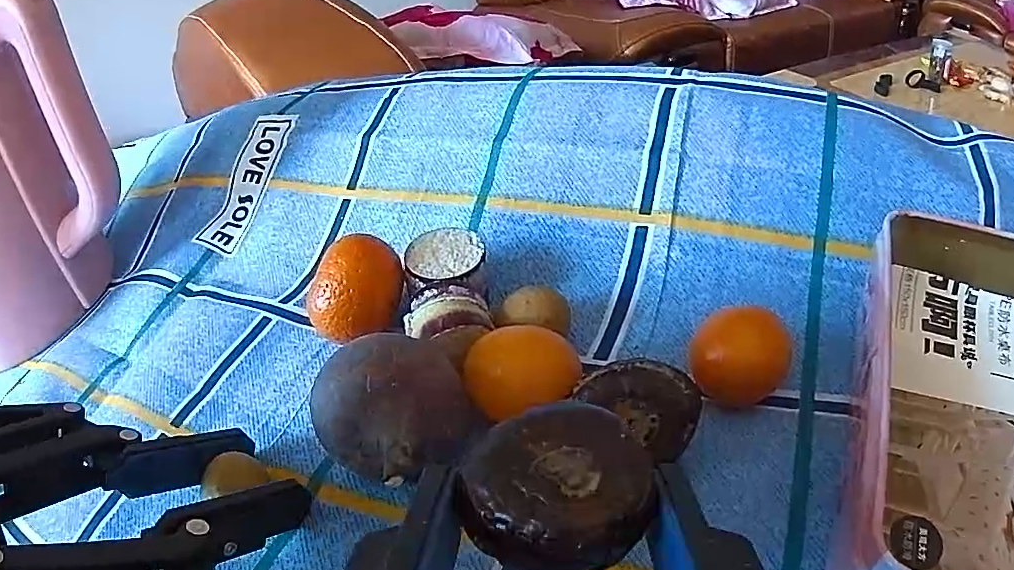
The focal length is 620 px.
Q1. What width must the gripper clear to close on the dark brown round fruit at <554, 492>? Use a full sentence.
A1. Side to side, the width of the dark brown round fruit at <554, 492> is about 1.4 in.

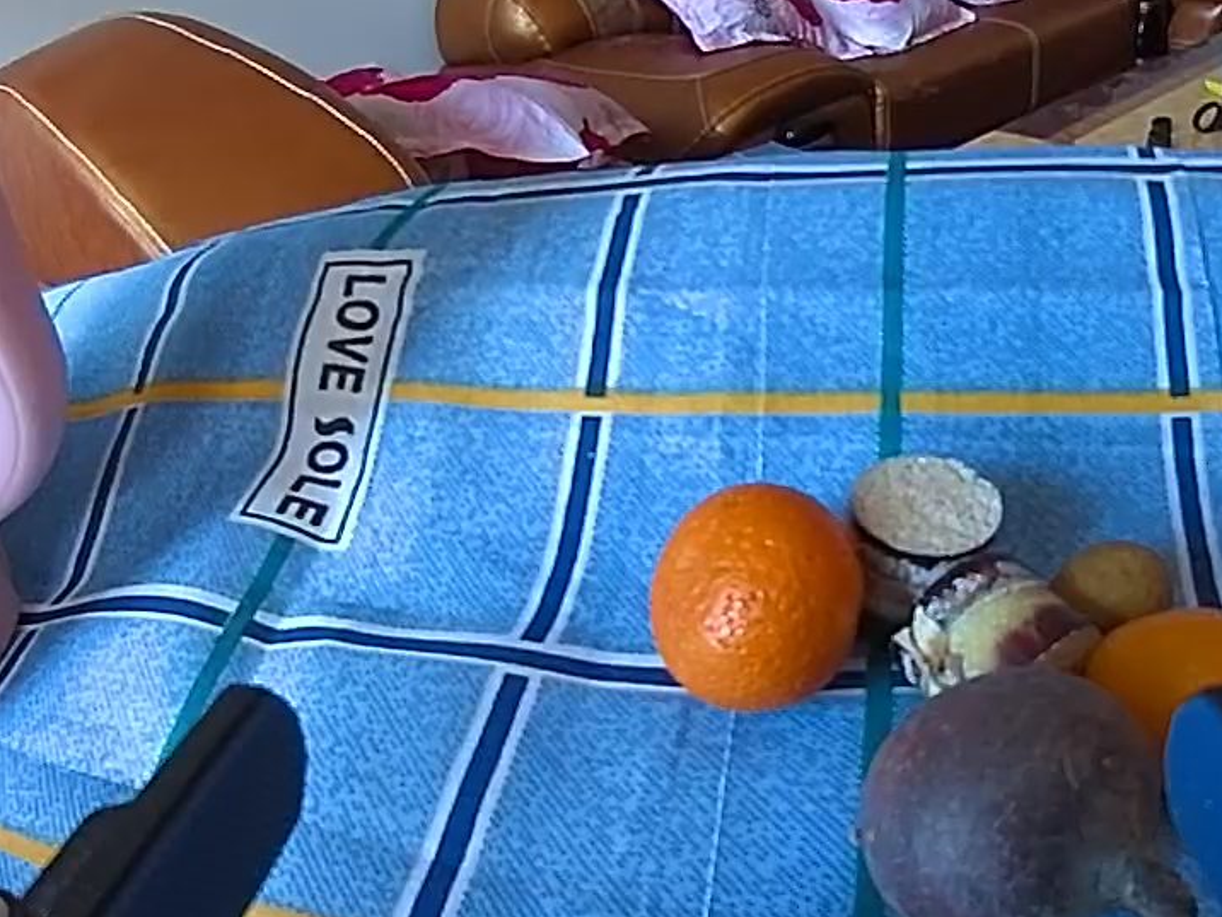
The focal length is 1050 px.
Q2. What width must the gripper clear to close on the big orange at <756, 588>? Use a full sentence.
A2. Side to side, the width of the big orange at <756, 588> is about 1.7 in.

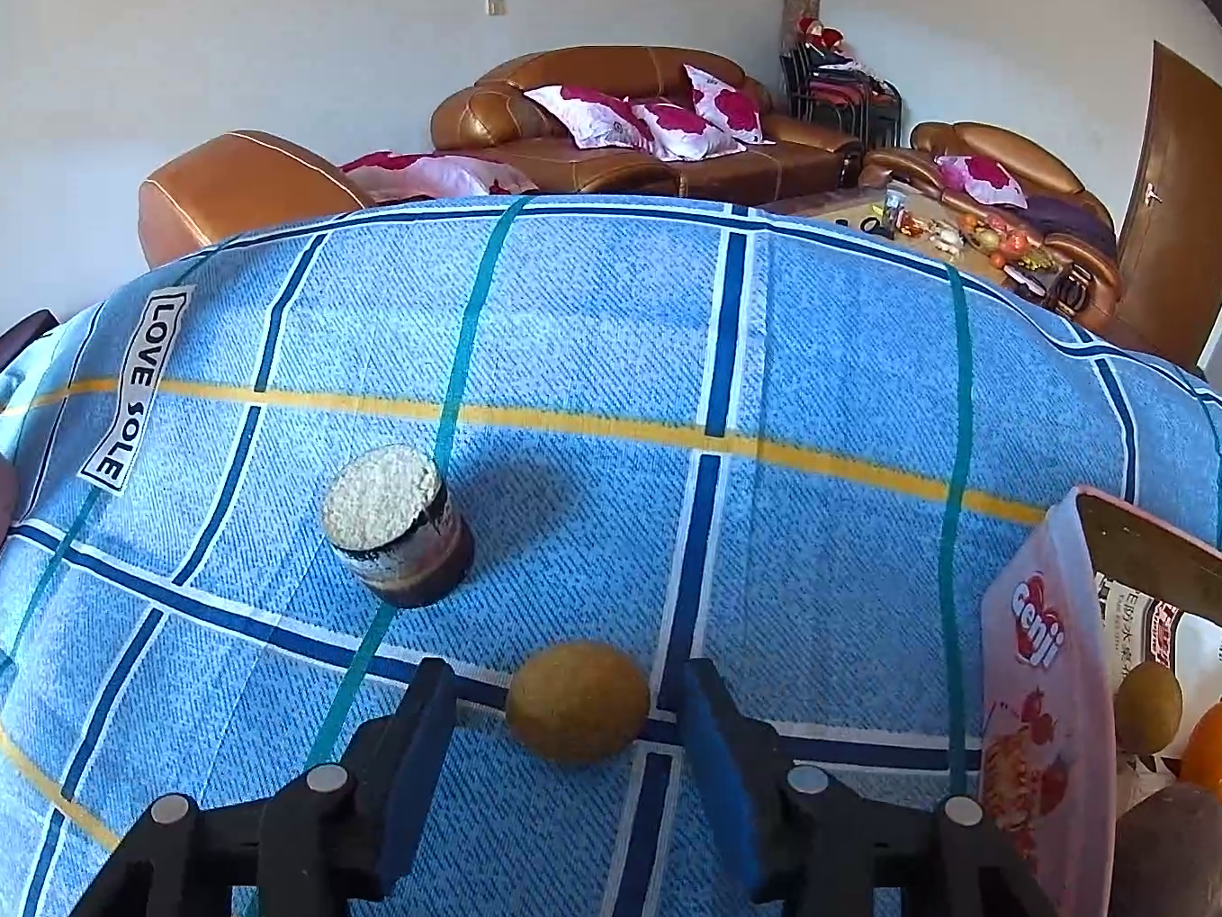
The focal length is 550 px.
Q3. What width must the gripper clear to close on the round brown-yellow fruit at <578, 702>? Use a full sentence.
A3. Side to side, the width of the round brown-yellow fruit at <578, 702> is about 1.2 in.

